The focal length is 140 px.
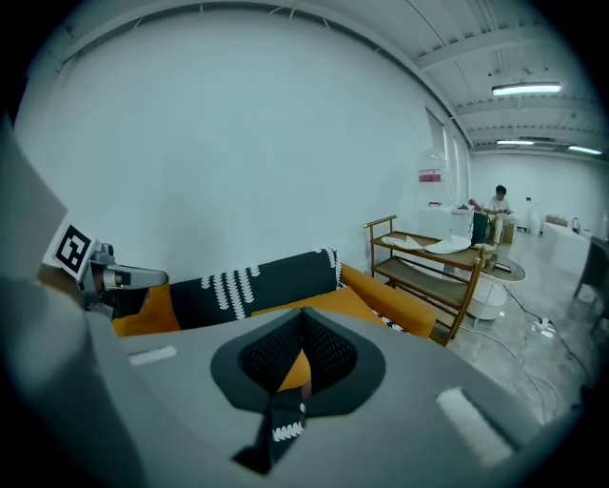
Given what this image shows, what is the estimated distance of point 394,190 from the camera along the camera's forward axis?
1.11m

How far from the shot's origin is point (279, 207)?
0.76 metres

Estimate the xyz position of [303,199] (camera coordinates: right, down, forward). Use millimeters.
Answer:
(-9, -221, 806)

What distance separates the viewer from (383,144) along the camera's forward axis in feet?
3.23

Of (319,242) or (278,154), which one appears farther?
(319,242)

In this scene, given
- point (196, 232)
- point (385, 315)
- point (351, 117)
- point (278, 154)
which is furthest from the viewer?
point (351, 117)

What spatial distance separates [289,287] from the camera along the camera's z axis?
0.76m

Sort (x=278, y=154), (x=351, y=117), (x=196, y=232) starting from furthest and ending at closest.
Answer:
1. (x=351, y=117)
2. (x=278, y=154)
3. (x=196, y=232)

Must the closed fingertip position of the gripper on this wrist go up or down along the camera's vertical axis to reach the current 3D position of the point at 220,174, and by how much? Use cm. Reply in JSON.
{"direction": "up", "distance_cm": 36.1}

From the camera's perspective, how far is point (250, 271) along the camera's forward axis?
0.72m

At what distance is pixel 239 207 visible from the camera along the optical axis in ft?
2.23

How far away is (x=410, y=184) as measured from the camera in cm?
120.7

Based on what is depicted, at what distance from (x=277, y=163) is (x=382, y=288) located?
823 millimetres

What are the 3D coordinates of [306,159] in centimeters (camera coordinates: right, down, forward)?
(1.2, -45.1, 76.7)

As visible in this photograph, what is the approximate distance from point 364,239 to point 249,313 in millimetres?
925

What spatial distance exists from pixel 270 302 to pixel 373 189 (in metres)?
1.05

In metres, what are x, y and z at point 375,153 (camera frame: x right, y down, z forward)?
(0.550, -0.656, 0.963)

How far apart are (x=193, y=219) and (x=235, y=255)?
279mm

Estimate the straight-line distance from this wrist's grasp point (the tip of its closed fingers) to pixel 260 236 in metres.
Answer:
0.69

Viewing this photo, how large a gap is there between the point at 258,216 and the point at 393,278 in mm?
930

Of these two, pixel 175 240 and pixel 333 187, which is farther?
pixel 333 187

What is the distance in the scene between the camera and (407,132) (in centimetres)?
110.1

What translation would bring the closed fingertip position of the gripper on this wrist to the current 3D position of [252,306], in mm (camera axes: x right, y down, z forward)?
(-263, 301, 576)

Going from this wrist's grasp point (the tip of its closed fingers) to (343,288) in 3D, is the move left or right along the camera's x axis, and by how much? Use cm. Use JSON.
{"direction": "right", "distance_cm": 21.7}

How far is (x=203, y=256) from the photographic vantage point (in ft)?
2.11

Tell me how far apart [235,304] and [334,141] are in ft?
3.64
